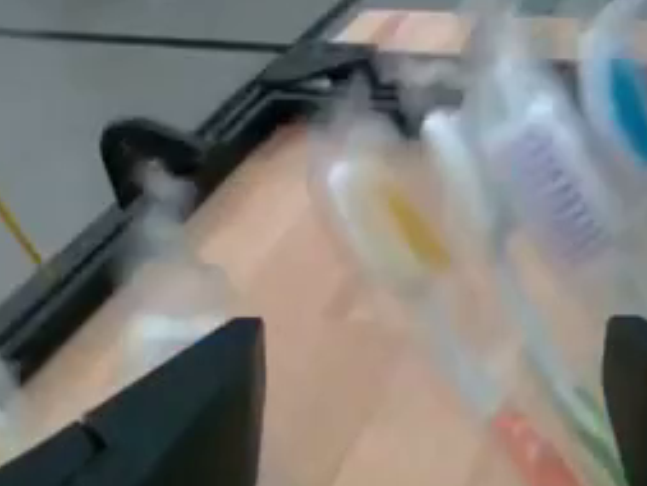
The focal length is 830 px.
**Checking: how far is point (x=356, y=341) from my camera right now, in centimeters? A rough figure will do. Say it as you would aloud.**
Thirty-six centimetres

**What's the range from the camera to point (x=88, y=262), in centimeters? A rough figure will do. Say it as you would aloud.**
Forty-two centimetres

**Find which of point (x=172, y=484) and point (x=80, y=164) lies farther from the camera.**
Point (x=80, y=164)

